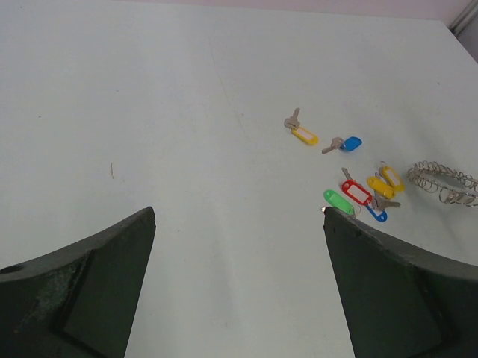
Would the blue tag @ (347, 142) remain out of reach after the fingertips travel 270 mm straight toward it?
Yes

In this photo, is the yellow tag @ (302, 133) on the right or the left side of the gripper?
Right

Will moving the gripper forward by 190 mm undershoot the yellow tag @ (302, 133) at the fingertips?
Yes

